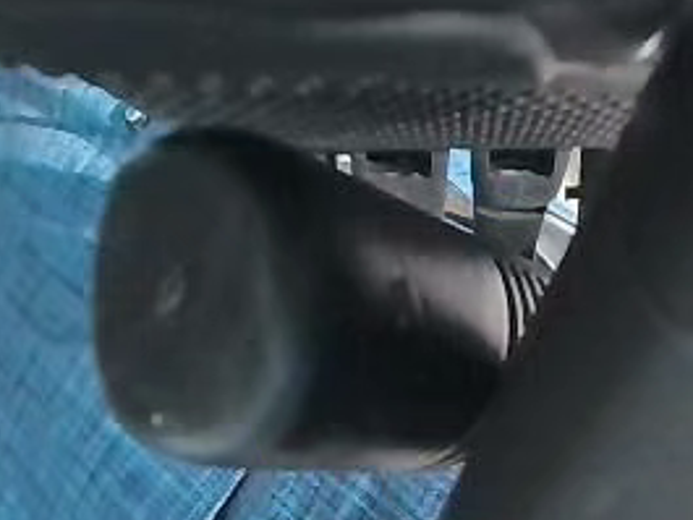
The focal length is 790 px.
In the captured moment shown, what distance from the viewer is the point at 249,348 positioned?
7.0 cm

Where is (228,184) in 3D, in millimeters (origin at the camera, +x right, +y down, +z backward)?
(-10, -6, -73)

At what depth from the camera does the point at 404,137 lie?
0.080 metres

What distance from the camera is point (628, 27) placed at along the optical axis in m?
0.053

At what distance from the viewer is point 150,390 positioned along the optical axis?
7.5 cm

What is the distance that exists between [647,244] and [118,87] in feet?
0.135

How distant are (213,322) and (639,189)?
0.124 ft

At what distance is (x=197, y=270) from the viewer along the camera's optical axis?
73 millimetres

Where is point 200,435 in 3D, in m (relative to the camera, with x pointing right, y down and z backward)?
(-0.013, 0.016, -0.072)

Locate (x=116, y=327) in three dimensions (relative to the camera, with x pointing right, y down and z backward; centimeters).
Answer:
(-2.1, 0.7, -7.8)

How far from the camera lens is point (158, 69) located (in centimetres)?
6.1

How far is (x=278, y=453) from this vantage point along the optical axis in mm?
72

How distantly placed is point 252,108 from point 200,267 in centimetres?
1.4

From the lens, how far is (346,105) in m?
0.066

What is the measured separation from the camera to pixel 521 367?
0.058 meters
